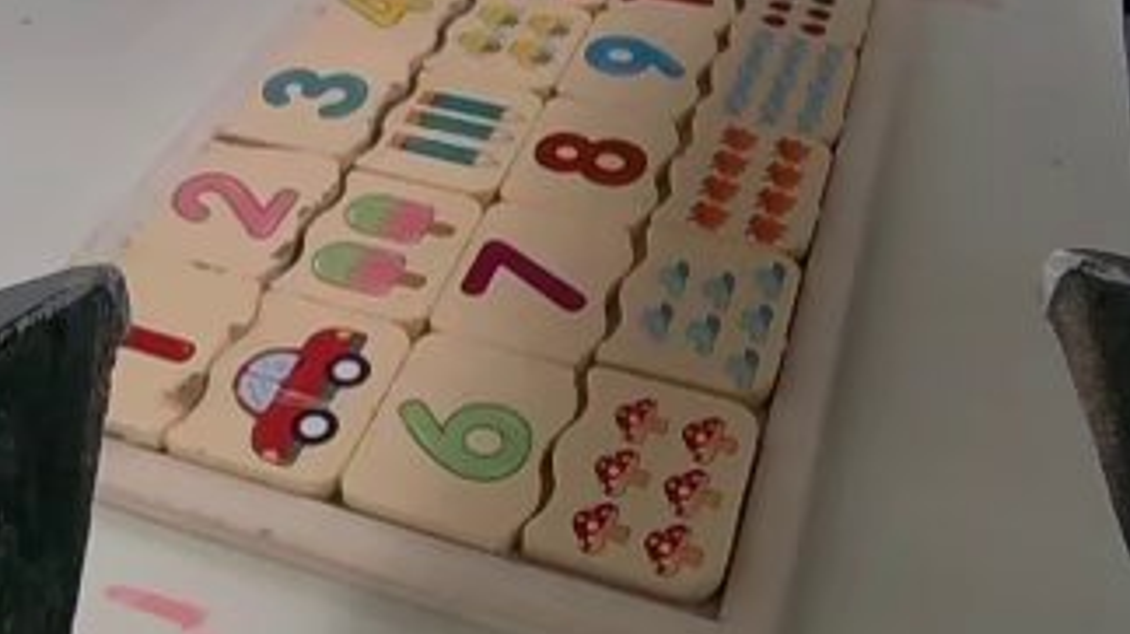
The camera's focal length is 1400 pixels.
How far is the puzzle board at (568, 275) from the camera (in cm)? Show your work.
Actual size ~ 12.7 cm
Opposite edges: (156, 171), (837, 344)
Size in pixels = sqrt((837 - 156)**2 + (344 - 171)**2) = 703 px
Distance = focal length * actual size / size in pixels = 1400 * 12.7 / 703 = 25.3 cm
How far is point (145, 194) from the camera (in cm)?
25.7
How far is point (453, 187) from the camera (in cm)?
25.8
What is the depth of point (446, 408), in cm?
21.5
